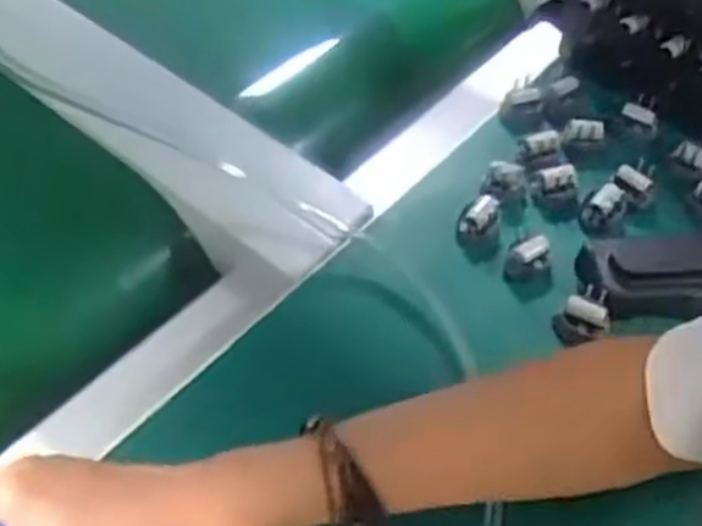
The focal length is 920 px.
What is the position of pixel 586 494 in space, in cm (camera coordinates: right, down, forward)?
(11.0, 10.8, 45.0)

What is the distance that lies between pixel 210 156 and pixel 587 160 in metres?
0.25

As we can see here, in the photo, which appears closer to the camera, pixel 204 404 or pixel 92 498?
pixel 92 498

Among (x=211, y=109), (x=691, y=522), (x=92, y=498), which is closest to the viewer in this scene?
(x=92, y=498)

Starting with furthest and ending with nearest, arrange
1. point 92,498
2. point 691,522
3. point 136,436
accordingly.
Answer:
point 136,436, point 691,522, point 92,498

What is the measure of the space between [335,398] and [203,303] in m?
0.11

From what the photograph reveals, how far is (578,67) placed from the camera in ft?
2.20

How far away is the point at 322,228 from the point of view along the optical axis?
577mm

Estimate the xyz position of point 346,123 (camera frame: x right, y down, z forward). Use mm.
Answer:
(-5, -135, 882)

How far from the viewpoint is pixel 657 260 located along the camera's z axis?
545mm

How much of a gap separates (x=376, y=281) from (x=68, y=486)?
23.6cm

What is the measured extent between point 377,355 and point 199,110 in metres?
0.22

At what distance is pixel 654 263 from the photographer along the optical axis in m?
0.54

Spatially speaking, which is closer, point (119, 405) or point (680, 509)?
point (680, 509)

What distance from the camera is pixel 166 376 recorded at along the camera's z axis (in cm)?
57.2

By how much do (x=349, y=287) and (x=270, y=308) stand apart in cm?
4.9

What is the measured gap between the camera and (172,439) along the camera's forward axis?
1.648ft

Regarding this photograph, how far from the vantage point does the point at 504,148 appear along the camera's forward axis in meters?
0.64

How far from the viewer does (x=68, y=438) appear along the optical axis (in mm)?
550

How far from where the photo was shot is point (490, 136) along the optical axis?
639 mm

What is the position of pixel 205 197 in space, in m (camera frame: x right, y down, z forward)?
(-0.096, -0.043, 0.596)

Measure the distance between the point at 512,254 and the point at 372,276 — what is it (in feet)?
0.28

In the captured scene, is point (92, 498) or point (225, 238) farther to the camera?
point (225, 238)
